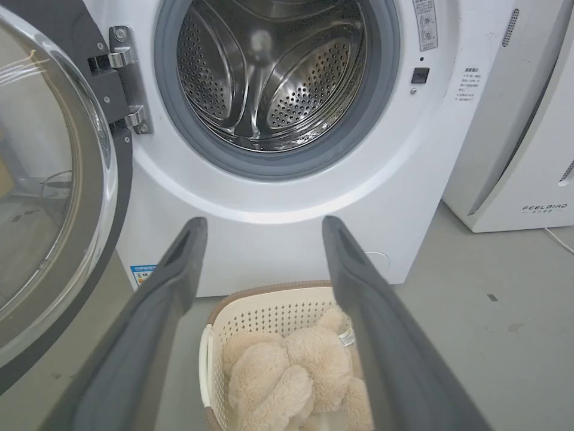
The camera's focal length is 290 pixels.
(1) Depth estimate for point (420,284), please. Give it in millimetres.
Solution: Approximately 748 millimetres.
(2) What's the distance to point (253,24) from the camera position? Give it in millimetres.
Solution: Approximately 667 millimetres.
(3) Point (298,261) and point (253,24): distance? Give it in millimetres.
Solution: Approximately 561 millimetres.
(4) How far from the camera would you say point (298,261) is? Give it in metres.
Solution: Approximately 0.610 metres.
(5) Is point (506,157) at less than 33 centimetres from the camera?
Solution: No.
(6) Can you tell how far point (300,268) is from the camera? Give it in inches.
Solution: Approximately 24.6 inches.
